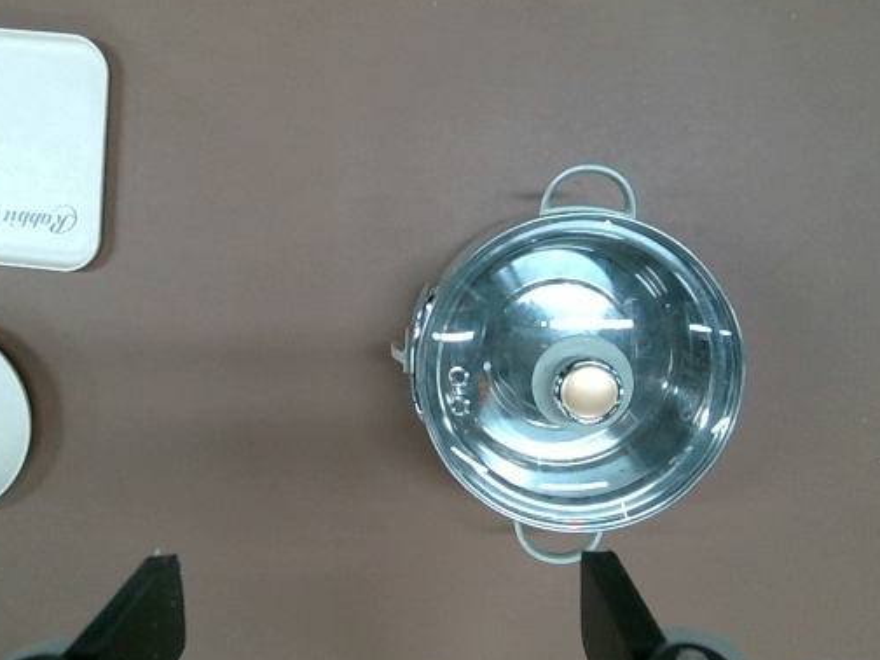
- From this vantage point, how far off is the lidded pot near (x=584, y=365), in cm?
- It's 45.6 centimetres away.
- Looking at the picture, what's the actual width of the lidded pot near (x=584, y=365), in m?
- Best guess: 0.244 metres.
